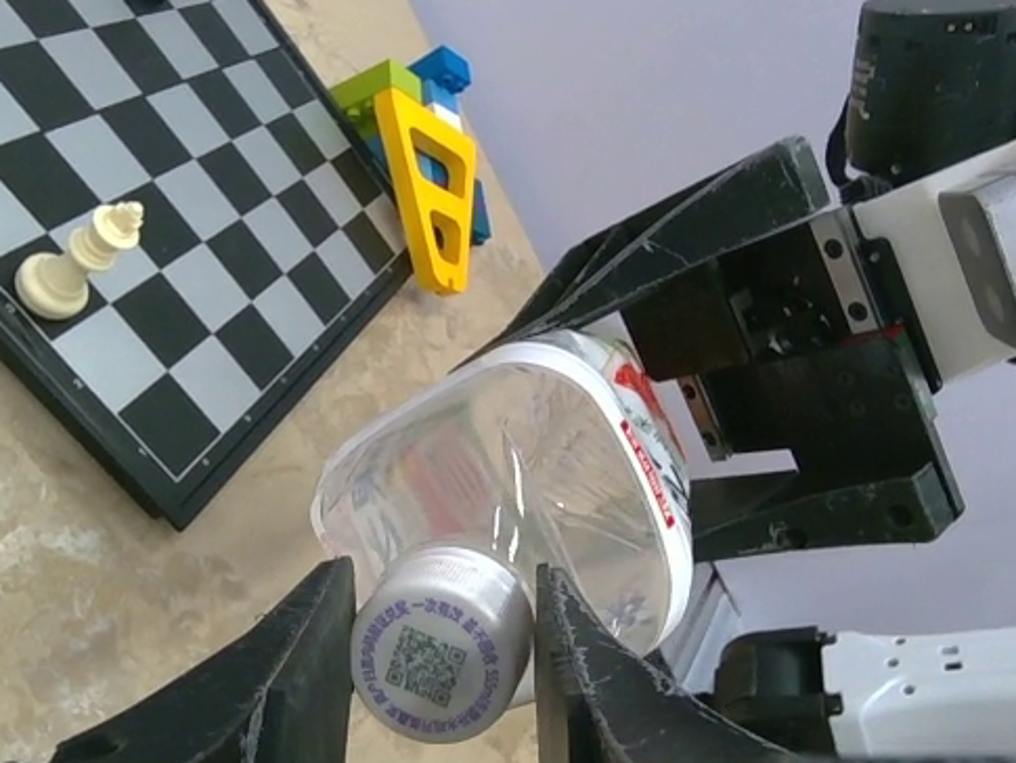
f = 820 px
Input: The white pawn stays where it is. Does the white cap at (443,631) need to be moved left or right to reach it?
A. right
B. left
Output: B. left
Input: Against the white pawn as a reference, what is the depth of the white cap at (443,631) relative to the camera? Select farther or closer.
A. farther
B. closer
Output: B. closer
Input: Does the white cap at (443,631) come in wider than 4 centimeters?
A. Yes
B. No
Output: B. No
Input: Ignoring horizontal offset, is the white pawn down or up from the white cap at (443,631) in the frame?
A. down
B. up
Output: B. up
